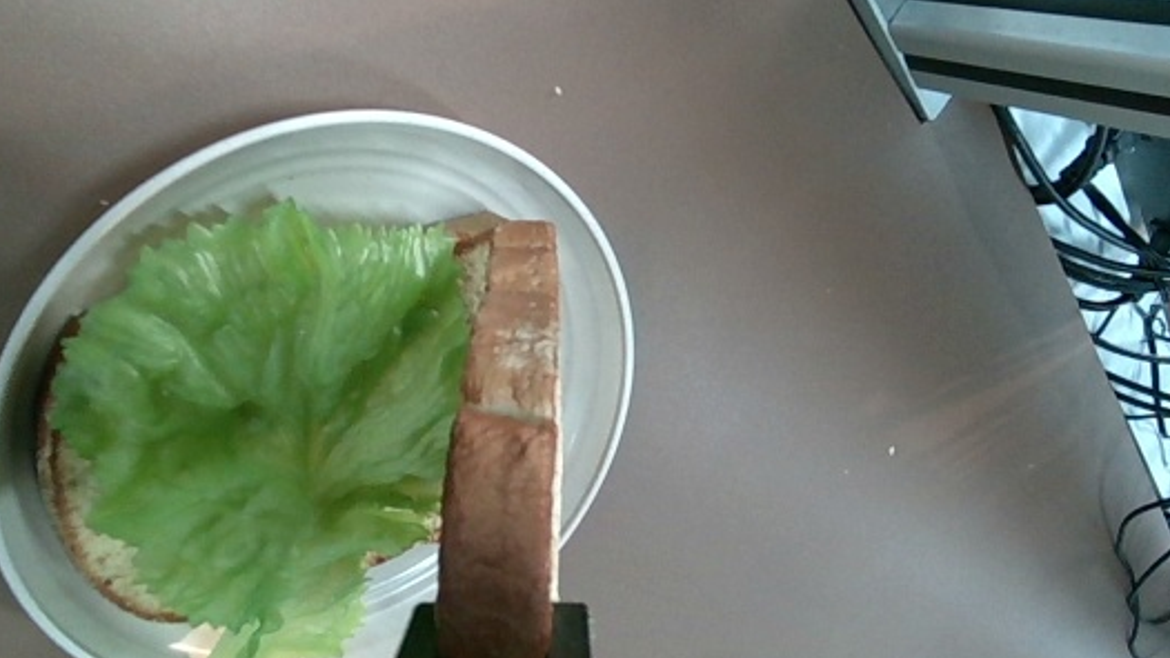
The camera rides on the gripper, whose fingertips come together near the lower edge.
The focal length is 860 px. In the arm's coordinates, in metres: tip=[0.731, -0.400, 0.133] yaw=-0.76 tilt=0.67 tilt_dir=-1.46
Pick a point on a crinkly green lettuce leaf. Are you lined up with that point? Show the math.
Crinkly green lettuce leaf: pixel (261, 396)
Spot straight below the gripper: (362, 456)
Offset right in the image ≈ -0.018 m
Offset up in the image ≈ 0.013 m
Image right, in the arm's axes = (cos(yaw), sin(yaw)) = (cos(-0.76), sin(-0.76)) = (0.725, -0.689)
Image up, in the arm's axes = (-sin(yaw), cos(yaw)) = (0.689, 0.725)
Move = offset right · image right + offset up · image up = -0.018 · (0.725, -0.689) + 0.013 · (0.689, 0.725) = (-0.004, 0.022) m
Target = tip + move = (0.731, -0.400) + (-0.004, 0.022) = (0.727, -0.378) m
Distance to move = √((-0.004)² + 0.022²) = 0.022 m
Lined up (within 0.02 m)? 0.022 ≥ 0.02, so no
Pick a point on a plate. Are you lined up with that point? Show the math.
Plate: pixel (350, 163)
Spot straight below the gripper: (362, 456)
Offset right in the image ≈ 0.023 m
Offset up in the image ≈ 0.060 m
Image right, in the arm's axes = (cos(yaw), sin(yaw)) = (cos(-0.76), sin(-0.76)) = (0.725, -0.689)
Image up, in the arm's axes = (-sin(yaw), cos(yaw)) = (0.689, 0.725)
Move = offset right · image right + offset up · image up = 0.023 · (0.725, -0.689) + 0.060 · (0.689, 0.725) = (0.058, 0.028) m
Target = tip + move = (0.731, -0.400) + (0.058, 0.028) = (0.789, -0.372) m
Distance to move = √(0.058² + 0.028²) = 0.064 m
Lined up (within 0.02 m)? 0.064 ≥ 0.02, so no
